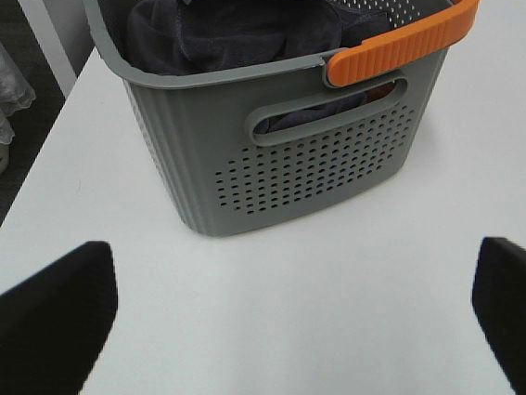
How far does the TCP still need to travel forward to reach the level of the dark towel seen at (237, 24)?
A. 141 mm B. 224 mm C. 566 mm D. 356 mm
D.

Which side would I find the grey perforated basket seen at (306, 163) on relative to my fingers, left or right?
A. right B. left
A.

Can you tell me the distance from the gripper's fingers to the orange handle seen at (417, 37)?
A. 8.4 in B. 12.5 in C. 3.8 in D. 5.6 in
A.

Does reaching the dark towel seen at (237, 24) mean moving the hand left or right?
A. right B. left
B.

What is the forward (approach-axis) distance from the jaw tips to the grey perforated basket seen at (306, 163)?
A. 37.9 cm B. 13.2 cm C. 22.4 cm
C.

